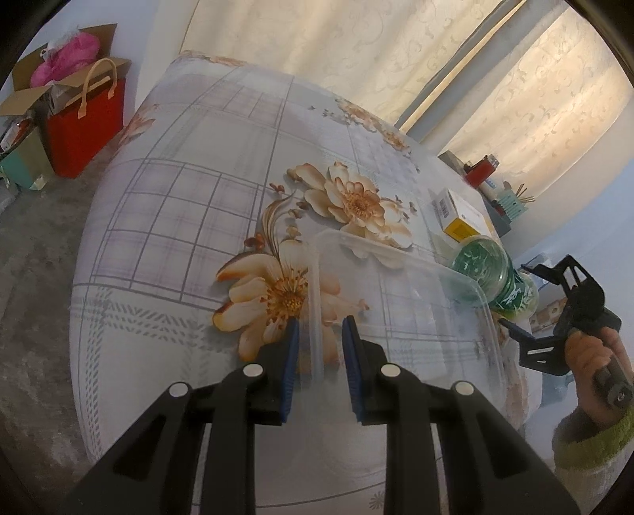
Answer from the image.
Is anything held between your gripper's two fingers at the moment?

No, nothing is held

Tell me which of point 249,64 and the flowered tablecloth at pixel 190,190 sits nearer to the lens. Use a full sentence.

The nearer to the camera, of point 249,64 and the flowered tablecloth at pixel 190,190, is the flowered tablecloth at pixel 190,190.

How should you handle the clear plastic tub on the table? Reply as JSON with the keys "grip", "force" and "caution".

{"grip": "pinch one side wall near the rim", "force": "gentle", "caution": "thin clear plastic may flex and its edges are hard to see"}

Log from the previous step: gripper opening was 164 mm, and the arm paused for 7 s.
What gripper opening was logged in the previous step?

164 mm

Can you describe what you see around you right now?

I'm looking over a table covered with a pale checked cloth printed with large cream and orange flowers, with several items along its right side. On the floor to the left are some bags and an open cardboard box, and patterned curtains hang at the back. At the right, a hand is holding a black device.

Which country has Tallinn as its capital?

Estonia

